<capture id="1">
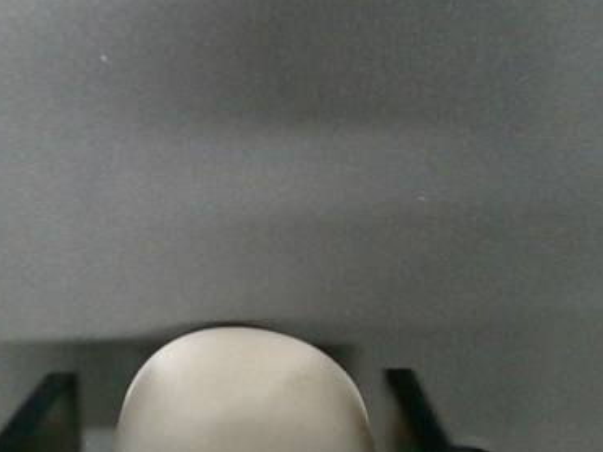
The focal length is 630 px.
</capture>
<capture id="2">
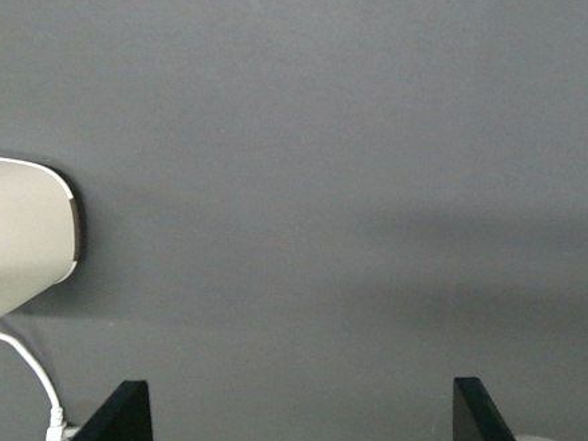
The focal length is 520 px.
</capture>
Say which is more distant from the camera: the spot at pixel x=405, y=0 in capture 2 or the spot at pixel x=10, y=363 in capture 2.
spot at pixel x=10, y=363 in capture 2

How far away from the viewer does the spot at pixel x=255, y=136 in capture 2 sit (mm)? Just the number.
526

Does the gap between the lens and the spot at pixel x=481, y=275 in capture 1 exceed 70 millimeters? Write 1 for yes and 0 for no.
1

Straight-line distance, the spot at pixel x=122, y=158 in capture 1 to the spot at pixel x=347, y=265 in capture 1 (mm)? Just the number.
57

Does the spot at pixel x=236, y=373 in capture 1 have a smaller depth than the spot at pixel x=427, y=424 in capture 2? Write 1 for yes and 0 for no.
1

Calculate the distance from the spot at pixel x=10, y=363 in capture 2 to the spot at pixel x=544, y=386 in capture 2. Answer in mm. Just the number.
620

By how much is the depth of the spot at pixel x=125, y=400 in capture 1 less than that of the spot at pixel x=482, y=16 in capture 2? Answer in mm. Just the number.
310

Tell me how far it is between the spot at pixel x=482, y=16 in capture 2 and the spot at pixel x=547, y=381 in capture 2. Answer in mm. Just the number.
385

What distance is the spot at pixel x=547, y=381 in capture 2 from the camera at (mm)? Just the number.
543

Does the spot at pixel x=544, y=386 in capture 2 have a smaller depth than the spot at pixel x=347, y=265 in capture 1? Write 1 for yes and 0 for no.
0

